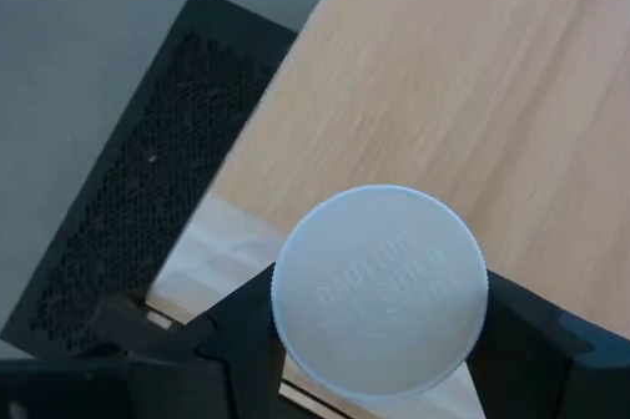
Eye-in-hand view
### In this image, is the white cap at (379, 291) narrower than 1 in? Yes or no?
no

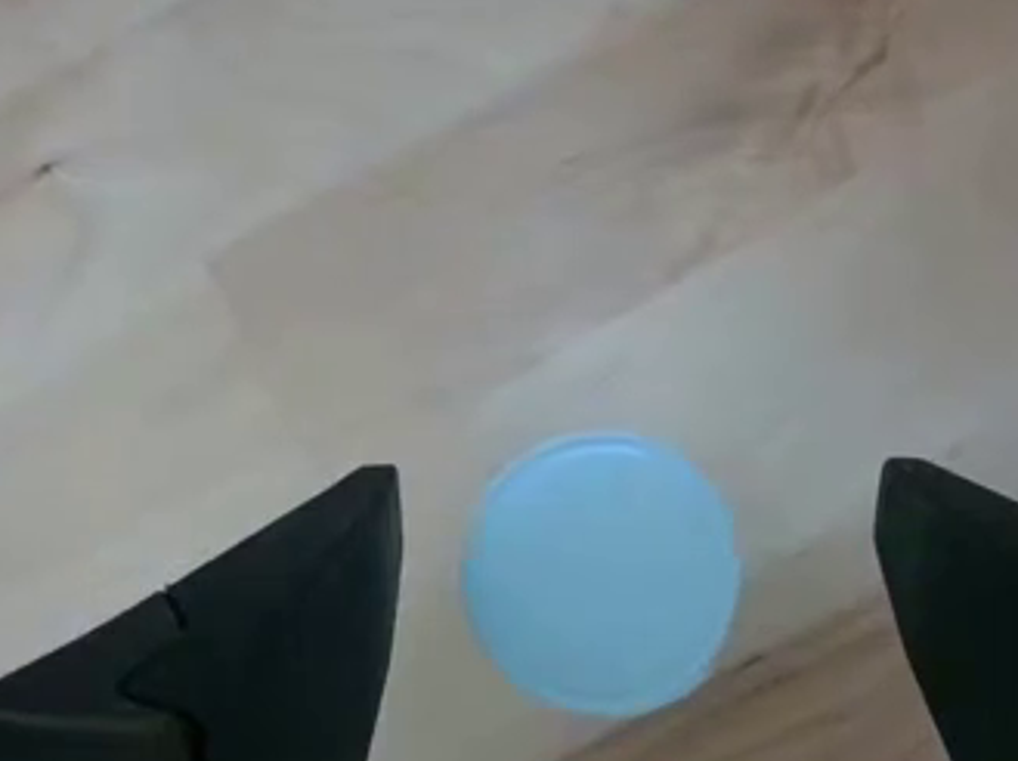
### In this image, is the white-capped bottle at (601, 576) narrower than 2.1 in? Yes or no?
yes

